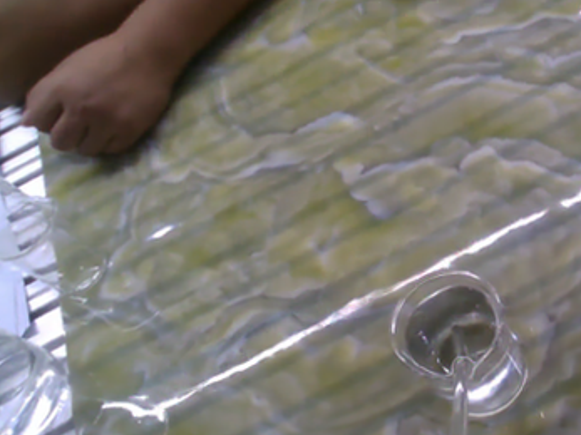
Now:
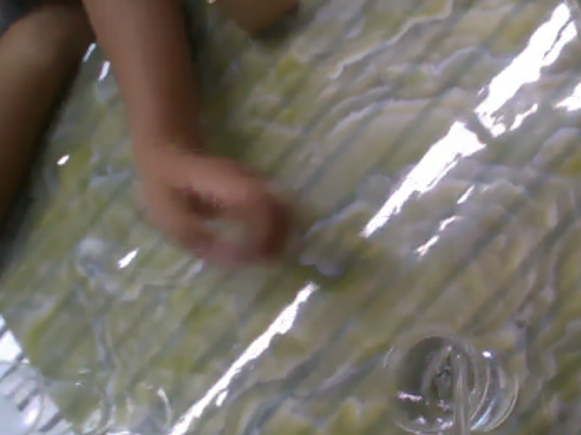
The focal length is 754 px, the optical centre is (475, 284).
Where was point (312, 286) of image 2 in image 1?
[355, 221]
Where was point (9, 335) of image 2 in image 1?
[40, 179]
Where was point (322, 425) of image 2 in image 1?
[312, 354]
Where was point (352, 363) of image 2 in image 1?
[365, 304]
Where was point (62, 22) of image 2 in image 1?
out of view
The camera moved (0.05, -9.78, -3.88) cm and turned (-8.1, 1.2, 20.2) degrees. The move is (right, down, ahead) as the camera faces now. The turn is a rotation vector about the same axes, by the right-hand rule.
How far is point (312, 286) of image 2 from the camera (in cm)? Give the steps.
Same point in image 1: (355, 221)
Lens distortion: small
With the camera's turn undone = (355, 221) rotated by (8.1, -1.2, -20.2) degrees = (303, 163)
Parallax in y = 163 − 286 = -123 px
Pixels from centre = 163 − 284 = -121 px
Depth = (focal length × move down − pixels from centre × move ahead) ÷ parallax = (754 × (-9.78) − (-121) × (-3.88)) ÷ (-123) = (-7374.12 − 469.48) ÷ (-123) = -7843.6 ÷ (-123) = 63.8 cm
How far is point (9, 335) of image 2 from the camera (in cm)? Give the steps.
Same point in image 1: (40, 179)
Lens distortion: small
With the camera's turn undone = (40, 179) rotated by (8.1, -1.2, -20.2) degrees = (-17, 234)
Parallax in y = 234 − 335 = -101 px
Pixels from centre = 234 − 284 = -50 px
Depth = (focal length × move down − pixels from centre × move ahead) ÷ parallax = (754 × (-9.78) − (-50) × (-3.88)) ÷ (-101) = (-7374.12 − 194) ÷ (-101) = -7568.12 ÷ (-101) = 74.9 cm
